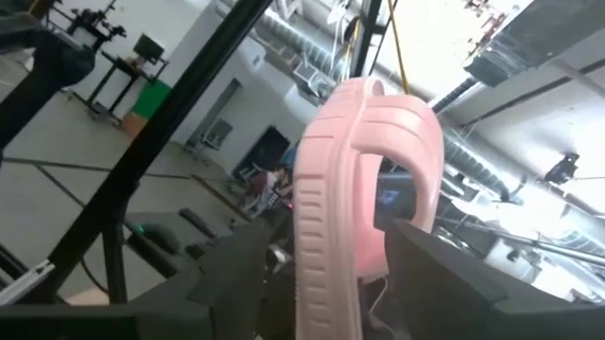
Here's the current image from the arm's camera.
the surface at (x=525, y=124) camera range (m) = 3.57
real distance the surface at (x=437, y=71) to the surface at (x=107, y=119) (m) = 4.78
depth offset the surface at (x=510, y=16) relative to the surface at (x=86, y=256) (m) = 1.76
